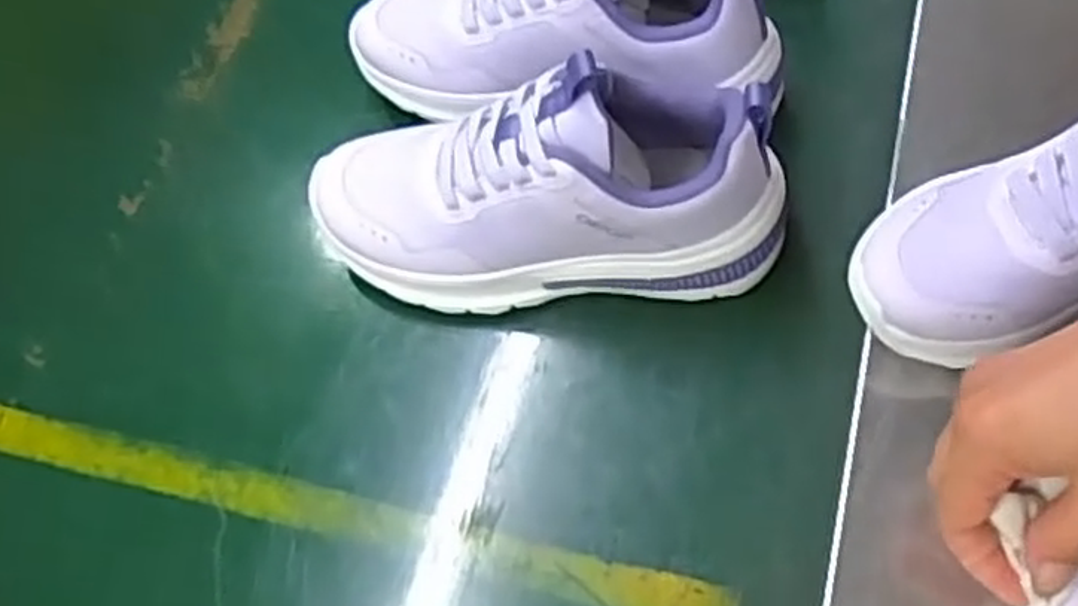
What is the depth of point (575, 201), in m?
0.42
